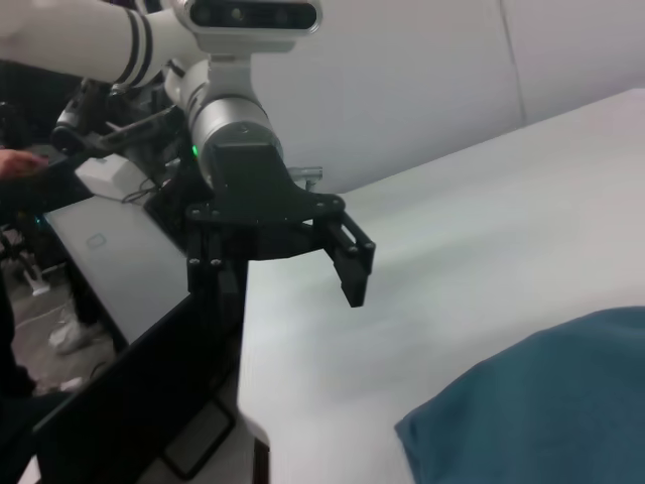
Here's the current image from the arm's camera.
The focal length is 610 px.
Input: I need to know which is nearer the camera, the spot at pixel [362, 42] or the spot at pixel [295, 405]. Answer in JSON.
Output: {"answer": "spot at pixel [295, 405]"}
Input: Depth reading at the spot at pixel [401, 334] in cm? Answer in JSON.
Output: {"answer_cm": 44.4}
Input: Taking depth into account, what's the distance between the spot at pixel [530, 77] and the spot at pixel [109, 163] in cm? Answer in JSON.
Output: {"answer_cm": 149.4}
Input: Looking at this photo, what's the depth of the spot at pixel [109, 163] in cm? Answer in JSON.
Output: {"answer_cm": 196.1}
